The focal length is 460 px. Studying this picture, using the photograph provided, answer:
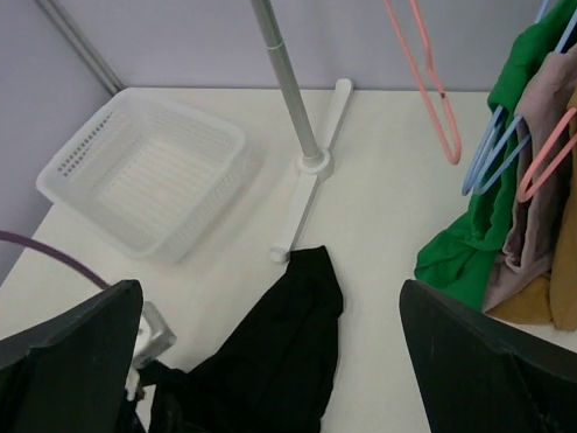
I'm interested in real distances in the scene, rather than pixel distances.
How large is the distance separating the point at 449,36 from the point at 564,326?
43.6 cm

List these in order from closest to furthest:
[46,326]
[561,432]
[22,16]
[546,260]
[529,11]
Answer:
[561,432] < [46,326] < [546,260] < [529,11] < [22,16]

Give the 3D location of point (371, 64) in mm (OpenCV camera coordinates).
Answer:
(140, -257, 785)

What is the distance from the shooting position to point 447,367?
0.110 metres

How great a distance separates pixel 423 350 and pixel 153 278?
2.199ft

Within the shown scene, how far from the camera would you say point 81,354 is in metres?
0.100

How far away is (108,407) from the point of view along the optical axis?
11.7 cm

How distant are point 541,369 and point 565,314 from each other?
1.583 feet

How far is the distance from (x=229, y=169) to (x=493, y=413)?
2.061 feet

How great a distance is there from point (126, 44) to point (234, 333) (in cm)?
65.8

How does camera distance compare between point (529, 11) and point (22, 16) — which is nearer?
point (529, 11)

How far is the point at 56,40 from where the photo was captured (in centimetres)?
92.8

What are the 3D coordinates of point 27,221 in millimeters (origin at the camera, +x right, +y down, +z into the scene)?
(-543, 10, 927)

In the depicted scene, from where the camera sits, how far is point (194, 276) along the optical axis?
72.0 cm

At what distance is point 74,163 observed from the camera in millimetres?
845

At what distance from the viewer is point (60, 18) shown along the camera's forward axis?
90.8 cm

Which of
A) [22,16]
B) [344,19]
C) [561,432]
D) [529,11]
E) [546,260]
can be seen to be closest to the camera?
[561,432]

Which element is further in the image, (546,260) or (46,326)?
(546,260)

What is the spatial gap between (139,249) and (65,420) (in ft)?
2.246

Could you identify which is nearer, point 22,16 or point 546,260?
point 546,260

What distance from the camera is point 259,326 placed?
0.616 metres

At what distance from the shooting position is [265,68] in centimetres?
87.2

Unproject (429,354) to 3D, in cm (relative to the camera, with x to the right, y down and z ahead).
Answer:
(3.8, 3.7, 12.2)
